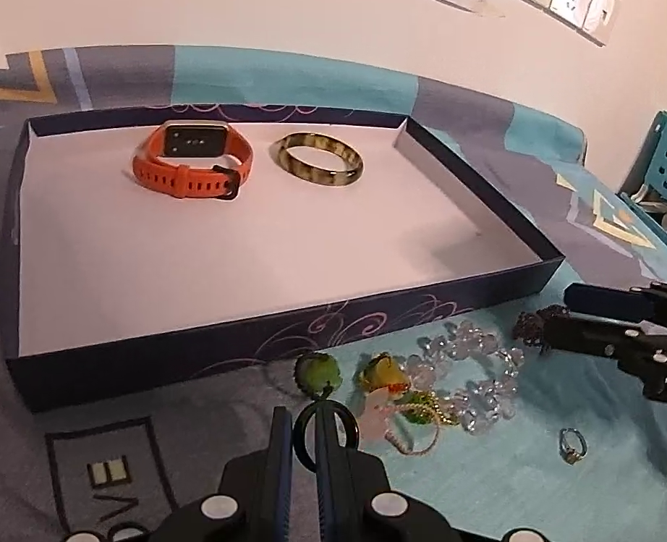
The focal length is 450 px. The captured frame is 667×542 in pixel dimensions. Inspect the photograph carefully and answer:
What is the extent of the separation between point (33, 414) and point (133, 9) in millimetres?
322

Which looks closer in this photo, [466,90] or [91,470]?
[91,470]

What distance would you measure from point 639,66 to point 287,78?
2.197 feet

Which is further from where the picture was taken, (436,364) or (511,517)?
(436,364)

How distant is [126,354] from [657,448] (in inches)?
11.34

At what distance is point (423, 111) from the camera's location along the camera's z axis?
471mm

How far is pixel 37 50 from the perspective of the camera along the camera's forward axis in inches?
10.59

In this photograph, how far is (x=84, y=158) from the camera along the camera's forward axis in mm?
242

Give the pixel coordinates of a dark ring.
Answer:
(300, 438)

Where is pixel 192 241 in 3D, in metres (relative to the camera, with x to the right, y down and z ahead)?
(-0.071, -0.016, 0.217)

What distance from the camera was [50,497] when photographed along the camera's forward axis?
0.353ft

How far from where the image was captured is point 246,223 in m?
0.239

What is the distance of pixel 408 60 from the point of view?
44.3 centimetres

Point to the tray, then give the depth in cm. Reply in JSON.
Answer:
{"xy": [367, 324], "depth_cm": 19.2}

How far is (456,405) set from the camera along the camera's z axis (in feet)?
0.617

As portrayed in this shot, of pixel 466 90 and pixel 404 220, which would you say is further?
pixel 466 90

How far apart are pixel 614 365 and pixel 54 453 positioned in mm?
310

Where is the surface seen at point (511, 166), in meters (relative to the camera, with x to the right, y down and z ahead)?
(0.192, -0.113, 0.442)

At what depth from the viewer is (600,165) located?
0.754 meters
